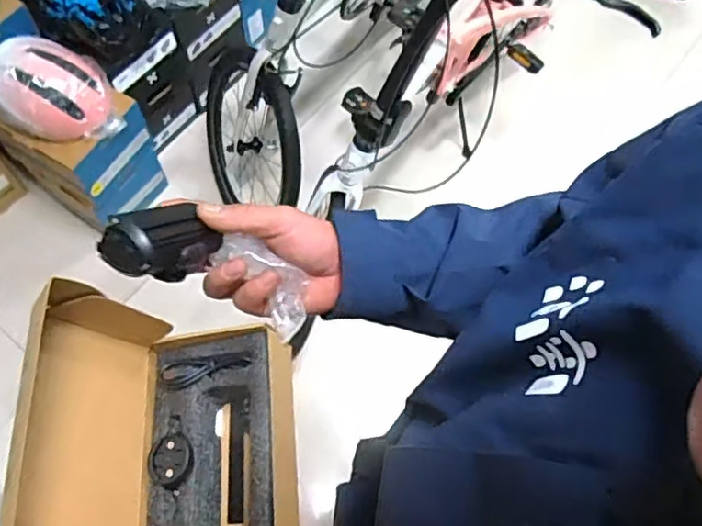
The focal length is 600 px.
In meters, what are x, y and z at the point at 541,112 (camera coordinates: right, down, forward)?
(0.585, -0.468, 1.933)

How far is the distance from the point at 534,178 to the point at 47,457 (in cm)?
196.0

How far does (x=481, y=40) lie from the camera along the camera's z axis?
144.5cm

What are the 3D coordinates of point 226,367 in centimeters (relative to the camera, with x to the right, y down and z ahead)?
(-9.3, 7.8, 44.4)

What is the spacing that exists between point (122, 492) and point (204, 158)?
1453 mm

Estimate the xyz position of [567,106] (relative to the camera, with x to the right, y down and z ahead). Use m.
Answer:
(0.663, -0.484, 1.933)

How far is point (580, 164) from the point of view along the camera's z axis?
2104 millimetres

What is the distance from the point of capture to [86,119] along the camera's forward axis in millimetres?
1313

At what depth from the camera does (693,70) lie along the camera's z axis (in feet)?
6.780

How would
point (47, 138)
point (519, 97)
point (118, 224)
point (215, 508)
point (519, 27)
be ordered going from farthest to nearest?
point (519, 97) > point (519, 27) > point (47, 138) > point (215, 508) > point (118, 224)

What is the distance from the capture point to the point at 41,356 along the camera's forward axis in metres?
0.365

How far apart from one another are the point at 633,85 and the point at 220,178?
1306 millimetres

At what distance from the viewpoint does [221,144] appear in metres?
1.651

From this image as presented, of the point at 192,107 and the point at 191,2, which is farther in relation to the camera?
the point at 192,107

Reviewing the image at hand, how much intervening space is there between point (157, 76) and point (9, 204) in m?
0.550

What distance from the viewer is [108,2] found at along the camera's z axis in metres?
1.364

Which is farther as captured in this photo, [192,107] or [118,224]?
[192,107]

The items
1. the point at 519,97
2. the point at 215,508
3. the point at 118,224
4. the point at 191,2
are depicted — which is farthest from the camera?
the point at 519,97

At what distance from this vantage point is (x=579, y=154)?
2080mm

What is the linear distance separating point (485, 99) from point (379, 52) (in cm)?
37.1

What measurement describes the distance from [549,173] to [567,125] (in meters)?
0.176

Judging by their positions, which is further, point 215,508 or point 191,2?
point 191,2

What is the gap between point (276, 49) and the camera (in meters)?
1.288
